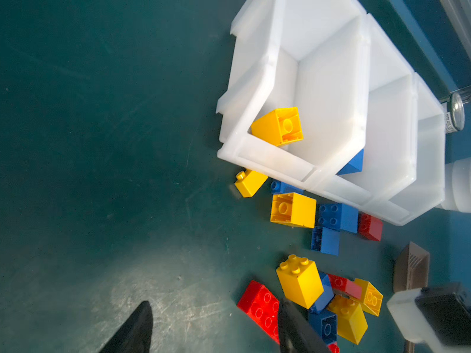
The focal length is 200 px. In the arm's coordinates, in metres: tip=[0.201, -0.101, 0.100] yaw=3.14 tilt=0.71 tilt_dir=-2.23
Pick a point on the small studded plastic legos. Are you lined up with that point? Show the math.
Small studded plastic legos: pixel (298, 281)
Where the gripper would land if lowered straight down: (164, 258)
Error right in the image ≈ 0.134 m
Error up in the image ≈ -0.031 m
Image right, in the arm's axes = (cos(yaw), sin(yaw)) = (cos(3.14), sin(3.14)) = (-1.000, 0.002)
Image up, in the arm's axes = (-sin(yaw), cos(yaw)) = (-0.002, -1.000)
Move = error right * image right + error up * image up = 0.134 * (-1.000, 0.002) + (-0.031) * (-0.002, -1.000) = (-0.134, 0.031) m
Target = tip + move = (0.201, -0.101) + (-0.134, 0.031) = (0.067, -0.070) m
Distance to move = sqrt((-0.134)^2 + 0.031^2) = 0.138 m
Lined up (within 0.02 m)? 0.138 >= 0.02, so no
